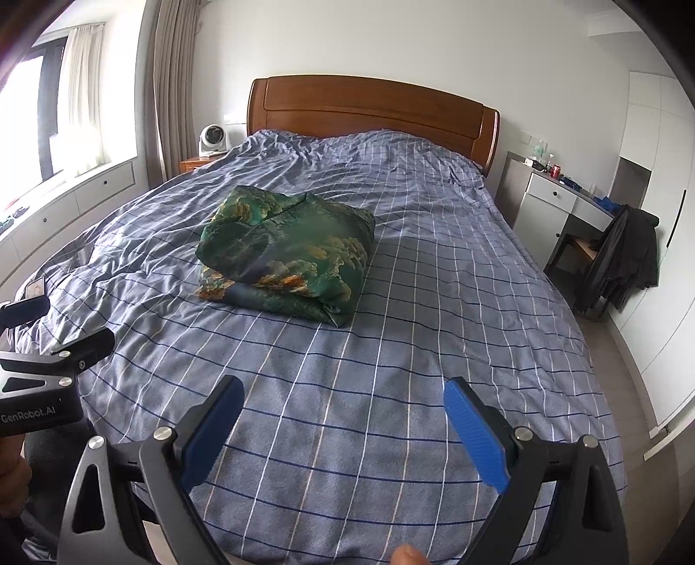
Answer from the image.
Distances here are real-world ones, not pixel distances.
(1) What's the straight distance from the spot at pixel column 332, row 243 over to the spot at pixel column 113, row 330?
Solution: They're about 408 mm apart.
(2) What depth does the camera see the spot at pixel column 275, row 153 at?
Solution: It's roughly 1334 mm from the lens.
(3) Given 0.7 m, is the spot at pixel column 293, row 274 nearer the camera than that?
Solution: Yep.
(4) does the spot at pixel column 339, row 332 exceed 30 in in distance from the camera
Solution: Nope.
